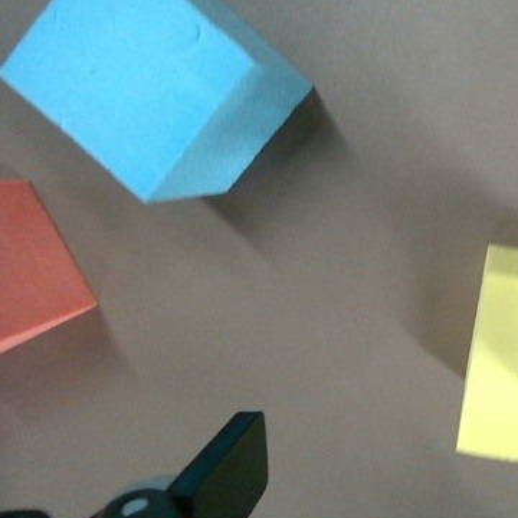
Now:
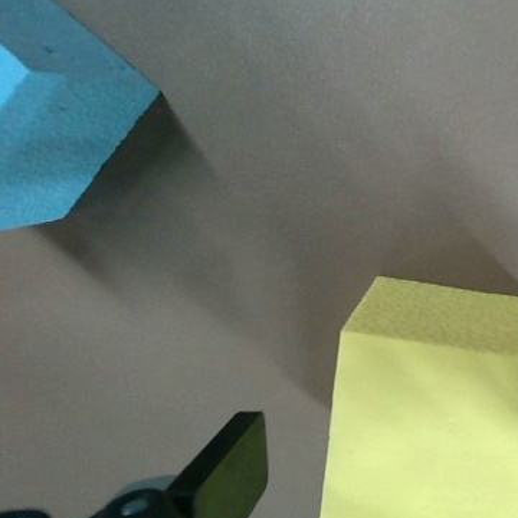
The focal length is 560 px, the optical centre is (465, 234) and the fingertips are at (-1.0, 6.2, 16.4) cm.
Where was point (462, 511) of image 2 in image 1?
out of view
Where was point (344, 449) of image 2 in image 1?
[483, 370]
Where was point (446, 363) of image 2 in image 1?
out of view
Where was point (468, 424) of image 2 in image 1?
out of view
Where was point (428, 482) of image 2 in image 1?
out of view
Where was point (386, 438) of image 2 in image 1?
[517, 362]
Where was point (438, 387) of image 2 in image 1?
out of view
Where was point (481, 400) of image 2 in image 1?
out of view
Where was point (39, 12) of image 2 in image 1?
[232, 20]
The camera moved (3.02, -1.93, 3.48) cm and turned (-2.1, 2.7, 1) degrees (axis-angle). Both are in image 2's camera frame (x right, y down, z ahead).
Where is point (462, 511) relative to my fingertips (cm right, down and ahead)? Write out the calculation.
In image 1: out of view, so can't triangulate
Estimated depth ≈ 15.3 cm
Right of the camera = (x - centre x) × depth / focal length = (462 - 465) × 15.3 / 560 = -0.1 cm
Down from the camera = (y - centre y) × depth / focal length = (511 - 234) × 15.3 / 560 = 7.6 cm
From the fingertips = (right, down, depth) - fingertips = (-0.1, 7.6, 15.3) - (-1.0, 6.2, 16.4) = (0.9, 1.4, -1.1) cm
Is that point where the fingertips would close? maybe
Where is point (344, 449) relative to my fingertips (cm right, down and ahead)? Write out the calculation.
In image 1: (483, 370)
Lens distortion: small
Without the rotation = (483, 370) rotated by (2.1, -2.7, -1) degrees = (459, 348)
Shift in x = 459 - 344 = 115 px
Pixels from centre = 459 - 465 = -6 px
Depth = (focal length × move right - pixels from centre × move ahead) / shift = (560 × 3.02 - (-6) × 3.48) / 115 = (1691.2 - (-20.88)) / 115 = 1712.08 / 115 = 14.9 cm
Right of the camera = (x - centre x) × depth / focal length = (344 - 465) × 14.9 / 560 = -3.2 cm
Down from the camera = (y - centre y) × depth / focal length = (449 - 234) × 14.9 / 560 = 5.7 cm
From the fingertips = (right, down, depth) - fingertips = (-3.2, 5.7, 14.9) - (-1.0, 6.2, 16.4) = (-2.2, -0.5, -1.5) cm
Is that point where the fingertips would close? maybe
